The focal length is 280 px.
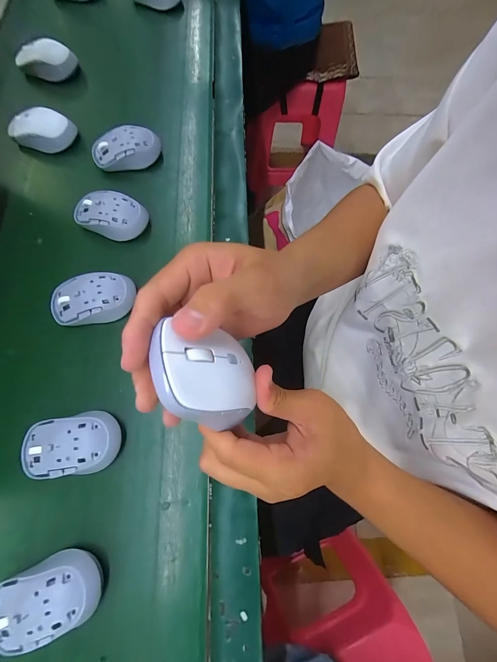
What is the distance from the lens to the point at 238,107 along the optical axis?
470mm

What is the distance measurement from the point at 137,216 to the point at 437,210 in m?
0.34

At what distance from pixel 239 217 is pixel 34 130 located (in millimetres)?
320

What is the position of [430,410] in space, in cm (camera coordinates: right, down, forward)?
(17.3, 7.6, 26.7)

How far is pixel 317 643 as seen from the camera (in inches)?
20.56

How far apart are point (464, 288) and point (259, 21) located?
0.91 metres

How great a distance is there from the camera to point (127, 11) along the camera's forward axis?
0.53 metres

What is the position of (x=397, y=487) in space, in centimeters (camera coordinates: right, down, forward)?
(12.3, 13.0, 23.3)

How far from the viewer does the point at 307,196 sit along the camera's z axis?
787mm

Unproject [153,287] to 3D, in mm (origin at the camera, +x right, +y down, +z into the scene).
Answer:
(-53, -25, 157)

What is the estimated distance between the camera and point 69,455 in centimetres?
28.5

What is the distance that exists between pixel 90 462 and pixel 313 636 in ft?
1.93

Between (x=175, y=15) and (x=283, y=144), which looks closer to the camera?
(x=175, y=15)

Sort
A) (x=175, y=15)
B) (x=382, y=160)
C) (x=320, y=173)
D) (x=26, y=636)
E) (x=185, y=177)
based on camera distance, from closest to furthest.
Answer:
(x=26, y=636) → (x=382, y=160) → (x=185, y=177) → (x=175, y=15) → (x=320, y=173)

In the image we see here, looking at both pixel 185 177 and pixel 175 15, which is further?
pixel 175 15

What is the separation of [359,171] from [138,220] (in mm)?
629

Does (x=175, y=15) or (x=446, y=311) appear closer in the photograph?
(x=446, y=311)

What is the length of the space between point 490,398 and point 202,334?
21.2cm

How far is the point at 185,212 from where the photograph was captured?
0.42 metres

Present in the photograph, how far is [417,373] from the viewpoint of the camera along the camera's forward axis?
273 millimetres

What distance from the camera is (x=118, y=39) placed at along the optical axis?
595 millimetres

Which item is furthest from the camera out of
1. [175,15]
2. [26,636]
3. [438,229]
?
[175,15]

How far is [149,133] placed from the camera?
414mm
